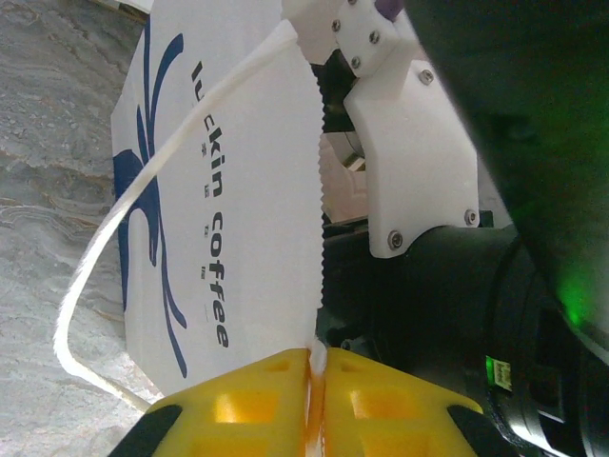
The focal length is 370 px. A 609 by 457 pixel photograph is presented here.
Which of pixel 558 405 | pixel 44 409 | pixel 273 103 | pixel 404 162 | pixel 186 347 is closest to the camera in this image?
pixel 558 405

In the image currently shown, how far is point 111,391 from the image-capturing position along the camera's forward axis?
0.316m

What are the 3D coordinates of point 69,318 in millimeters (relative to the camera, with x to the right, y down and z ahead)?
(-191, 71, 296)

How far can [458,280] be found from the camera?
10.0 cm

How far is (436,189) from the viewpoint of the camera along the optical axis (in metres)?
0.128

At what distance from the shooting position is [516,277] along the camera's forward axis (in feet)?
0.286

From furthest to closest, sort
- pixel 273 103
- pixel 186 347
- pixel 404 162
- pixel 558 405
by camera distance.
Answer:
pixel 186 347
pixel 404 162
pixel 273 103
pixel 558 405

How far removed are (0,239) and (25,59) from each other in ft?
0.466

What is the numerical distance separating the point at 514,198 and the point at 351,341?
80 mm

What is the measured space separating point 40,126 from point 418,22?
1.135ft

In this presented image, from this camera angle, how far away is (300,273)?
0.096 meters

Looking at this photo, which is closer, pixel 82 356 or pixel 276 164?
pixel 276 164

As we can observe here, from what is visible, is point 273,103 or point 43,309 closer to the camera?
point 273,103

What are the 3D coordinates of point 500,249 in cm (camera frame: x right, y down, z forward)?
(4.8, 0.5, 9.4)

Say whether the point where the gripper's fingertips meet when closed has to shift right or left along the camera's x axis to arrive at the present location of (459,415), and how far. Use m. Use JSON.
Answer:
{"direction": "right", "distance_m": 0.023}

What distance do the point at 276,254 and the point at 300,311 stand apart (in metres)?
0.018

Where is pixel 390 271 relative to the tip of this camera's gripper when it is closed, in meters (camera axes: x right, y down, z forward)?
(0.025, -0.021, 0.028)

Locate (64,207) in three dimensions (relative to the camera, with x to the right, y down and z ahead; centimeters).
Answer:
(-20.0, -1.8, 30.2)

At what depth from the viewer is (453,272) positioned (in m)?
0.102

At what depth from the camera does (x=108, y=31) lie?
1.071ft

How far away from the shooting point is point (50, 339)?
293mm

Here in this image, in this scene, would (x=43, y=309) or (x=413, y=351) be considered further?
(x=43, y=309)

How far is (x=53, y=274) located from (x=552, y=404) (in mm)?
336

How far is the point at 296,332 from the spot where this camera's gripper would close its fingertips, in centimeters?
1.0

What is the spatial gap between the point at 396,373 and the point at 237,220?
2.80 inches

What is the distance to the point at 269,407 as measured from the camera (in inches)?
2.71

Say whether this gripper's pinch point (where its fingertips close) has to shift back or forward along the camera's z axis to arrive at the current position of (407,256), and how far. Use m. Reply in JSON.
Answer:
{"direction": "forward", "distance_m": 0.026}
